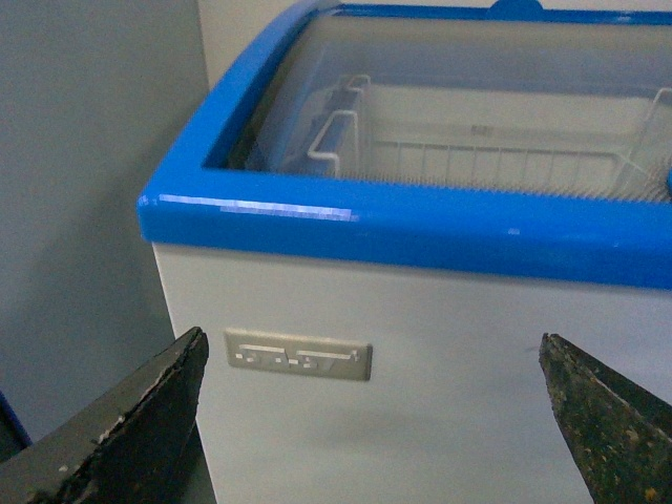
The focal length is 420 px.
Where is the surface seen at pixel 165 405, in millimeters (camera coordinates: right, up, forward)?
(-32, -28, 79)

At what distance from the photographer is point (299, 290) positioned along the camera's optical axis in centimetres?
19.4

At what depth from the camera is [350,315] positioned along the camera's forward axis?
19.6 centimetres

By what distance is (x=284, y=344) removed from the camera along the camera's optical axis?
21.0 cm

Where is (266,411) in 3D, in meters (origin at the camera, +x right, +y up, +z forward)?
(-0.039, -0.086, 0.235)

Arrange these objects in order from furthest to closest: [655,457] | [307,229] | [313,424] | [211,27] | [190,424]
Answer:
[211,27], [313,424], [307,229], [190,424], [655,457]

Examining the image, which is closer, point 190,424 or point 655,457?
point 655,457

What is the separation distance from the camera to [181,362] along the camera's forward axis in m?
0.085

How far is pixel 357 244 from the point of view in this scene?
174mm

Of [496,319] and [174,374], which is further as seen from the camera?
[496,319]

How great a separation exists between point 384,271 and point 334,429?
4.26 inches

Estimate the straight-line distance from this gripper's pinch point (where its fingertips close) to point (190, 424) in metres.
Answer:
0.045

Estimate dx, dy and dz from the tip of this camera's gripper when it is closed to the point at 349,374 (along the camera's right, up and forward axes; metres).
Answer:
(-0.002, -0.038, 0.111)

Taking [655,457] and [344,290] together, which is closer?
[655,457]

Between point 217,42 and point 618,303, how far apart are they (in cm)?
73.9

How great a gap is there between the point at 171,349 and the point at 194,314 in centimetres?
12.9

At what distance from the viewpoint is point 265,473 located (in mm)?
266

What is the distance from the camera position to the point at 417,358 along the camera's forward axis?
20.2 cm

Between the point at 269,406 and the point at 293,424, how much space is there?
1.8cm

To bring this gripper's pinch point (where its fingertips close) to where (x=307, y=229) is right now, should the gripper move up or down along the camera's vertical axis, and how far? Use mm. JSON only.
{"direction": "up", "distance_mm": 33}

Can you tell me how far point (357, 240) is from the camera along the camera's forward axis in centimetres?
17.3

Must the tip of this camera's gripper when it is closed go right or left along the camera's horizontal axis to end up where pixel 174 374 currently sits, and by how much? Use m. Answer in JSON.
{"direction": "left", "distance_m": 0.040}

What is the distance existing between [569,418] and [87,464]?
0.296 feet

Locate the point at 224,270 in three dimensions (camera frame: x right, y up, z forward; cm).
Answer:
(-5.2, -0.6, 19.6)

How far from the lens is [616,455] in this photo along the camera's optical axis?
76 millimetres

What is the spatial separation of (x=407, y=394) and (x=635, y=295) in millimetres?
111

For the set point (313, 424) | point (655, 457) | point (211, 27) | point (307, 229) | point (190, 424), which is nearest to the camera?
point (655, 457)
